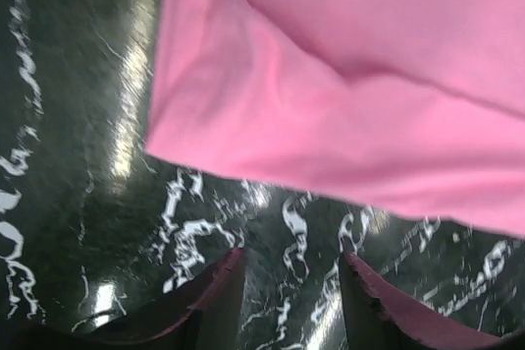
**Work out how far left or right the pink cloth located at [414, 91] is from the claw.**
right 9cm

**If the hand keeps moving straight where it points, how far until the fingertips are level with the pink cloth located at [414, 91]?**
about 16cm

